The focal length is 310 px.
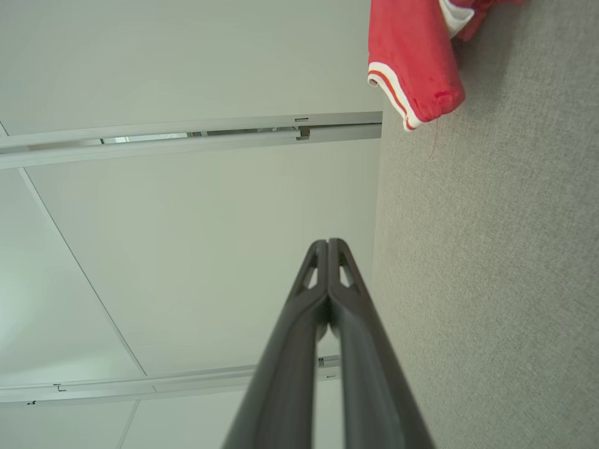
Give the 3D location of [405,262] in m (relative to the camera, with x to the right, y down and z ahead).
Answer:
(0.130, 0.047, 0.373)

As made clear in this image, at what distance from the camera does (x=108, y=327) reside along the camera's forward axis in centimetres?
107.3

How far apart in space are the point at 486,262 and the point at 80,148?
903 mm

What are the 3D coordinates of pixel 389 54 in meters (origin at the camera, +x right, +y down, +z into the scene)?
(0.071, -0.134, 0.237)

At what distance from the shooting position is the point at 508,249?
0.192m

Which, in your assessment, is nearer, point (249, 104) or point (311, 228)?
point (249, 104)

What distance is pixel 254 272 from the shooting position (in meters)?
0.992

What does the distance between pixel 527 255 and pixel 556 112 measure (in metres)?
0.082

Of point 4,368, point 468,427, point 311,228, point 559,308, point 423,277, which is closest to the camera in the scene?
point 559,308

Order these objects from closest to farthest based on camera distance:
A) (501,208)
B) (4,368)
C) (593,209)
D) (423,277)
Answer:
(593,209) < (501,208) < (423,277) < (4,368)

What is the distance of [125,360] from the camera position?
1.165m

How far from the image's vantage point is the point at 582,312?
14.7 centimetres

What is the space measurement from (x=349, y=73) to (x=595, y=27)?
0.674m

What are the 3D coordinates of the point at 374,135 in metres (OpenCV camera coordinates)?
(0.203, -0.239, 0.818)

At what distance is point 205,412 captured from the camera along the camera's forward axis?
3.774 feet

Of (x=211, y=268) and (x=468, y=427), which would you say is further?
(x=211, y=268)

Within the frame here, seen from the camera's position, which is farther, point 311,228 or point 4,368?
point 4,368

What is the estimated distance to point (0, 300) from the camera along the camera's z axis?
0.991 metres

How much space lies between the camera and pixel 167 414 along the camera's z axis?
3.800ft

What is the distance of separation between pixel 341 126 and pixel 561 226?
70.5 centimetres

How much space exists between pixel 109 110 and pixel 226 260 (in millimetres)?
498

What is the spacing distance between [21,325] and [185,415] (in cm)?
63.5

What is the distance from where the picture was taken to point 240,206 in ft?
2.870
